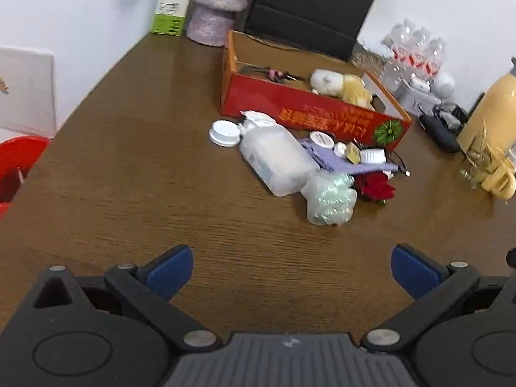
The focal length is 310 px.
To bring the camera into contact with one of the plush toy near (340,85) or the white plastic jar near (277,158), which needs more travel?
The plush toy
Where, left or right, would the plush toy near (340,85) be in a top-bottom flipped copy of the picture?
Right
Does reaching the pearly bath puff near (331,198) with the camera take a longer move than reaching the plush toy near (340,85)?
No
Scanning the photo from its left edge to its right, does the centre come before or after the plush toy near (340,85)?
Before
